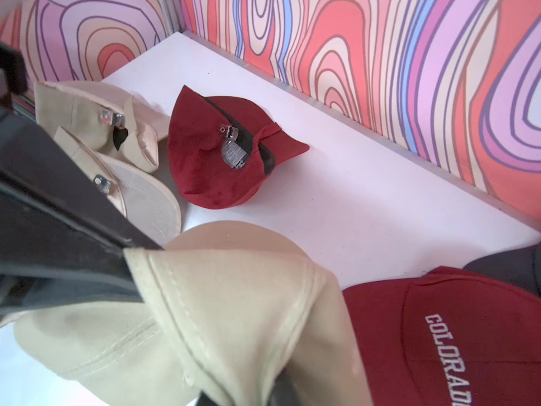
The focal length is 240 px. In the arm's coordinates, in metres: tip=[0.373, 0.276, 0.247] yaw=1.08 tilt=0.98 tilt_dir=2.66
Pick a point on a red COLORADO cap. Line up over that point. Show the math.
Red COLORADO cap: pixel (229, 144)
Spot straight below the gripper: (252, 351)
Gap right in the image ≈ -0.041 m
Gap up in the image ≈ 0.298 m
Image right, in the arm's axes = (cos(yaw), sin(yaw)) = (cos(1.08), sin(1.08)) = (0.471, 0.882)
Image up, in the arm's axes = (-sin(yaw), cos(yaw)) = (-0.882, 0.471)
Move = gap right · image right + gap up · image up = -0.041 · (0.471, 0.882) + 0.298 · (-0.882, 0.471) = (-0.282, 0.104) m
Goal = tip + move = (0.373, 0.276) + (-0.282, 0.104) = (0.091, 0.380) m
Distance to move = √((-0.282)² + 0.104²) = 0.301 m
Already lined up (within 0.02 m)? 0.301 ≥ 0.02, so no
